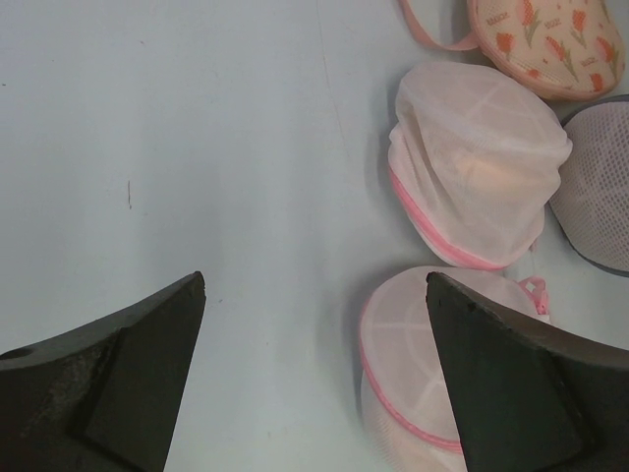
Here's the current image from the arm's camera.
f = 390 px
How much lateral travel brings the tool tip in line with the laundry bag at column 591, row 202? Measure in centimeters.
right: 24.4 centimeters
How far ahead, along the approach direction, is the laundry bag at column 591, row 202 from the gripper fingers? Measure in centimeters.
about 15.7 centimeters
